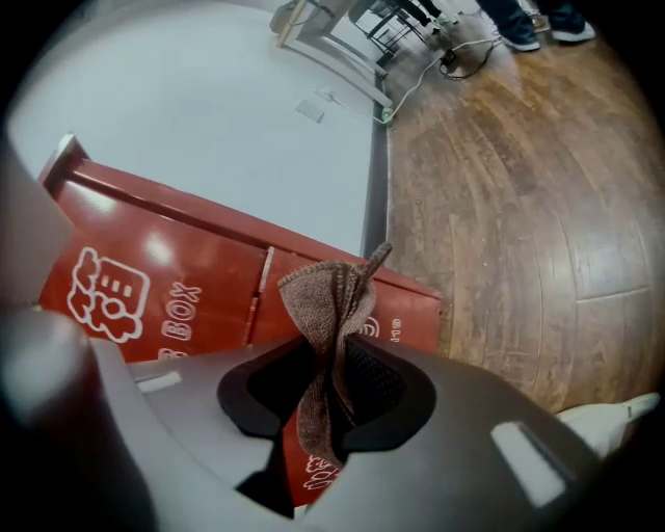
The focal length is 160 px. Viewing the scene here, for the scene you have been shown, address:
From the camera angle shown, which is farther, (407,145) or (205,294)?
(407,145)

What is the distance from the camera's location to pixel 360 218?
418 mm

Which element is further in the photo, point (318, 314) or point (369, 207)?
point (369, 207)

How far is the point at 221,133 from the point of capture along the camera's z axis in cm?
25.9

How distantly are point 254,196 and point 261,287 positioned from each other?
0.865ft

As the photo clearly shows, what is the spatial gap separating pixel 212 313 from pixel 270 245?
0.191 ft

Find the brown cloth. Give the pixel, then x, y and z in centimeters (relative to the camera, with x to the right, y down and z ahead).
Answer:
(330, 302), at (-0.1, 2.5, 9.7)

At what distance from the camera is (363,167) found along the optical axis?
0.47 m

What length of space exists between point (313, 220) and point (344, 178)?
0.589ft

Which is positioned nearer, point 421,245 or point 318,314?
point 318,314

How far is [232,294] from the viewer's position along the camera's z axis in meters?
0.09

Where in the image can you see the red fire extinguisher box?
(176, 280)

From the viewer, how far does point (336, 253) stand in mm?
141

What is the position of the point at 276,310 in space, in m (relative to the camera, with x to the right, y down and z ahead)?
(-0.038, 0.032, 0.102)

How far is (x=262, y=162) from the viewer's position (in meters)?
0.30

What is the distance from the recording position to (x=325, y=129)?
0.42m

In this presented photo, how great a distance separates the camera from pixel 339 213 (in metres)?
0.39

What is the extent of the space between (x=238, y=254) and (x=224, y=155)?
1.091 ft

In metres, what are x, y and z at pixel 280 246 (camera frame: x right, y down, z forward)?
(-0.038, -0.012, 0.109)
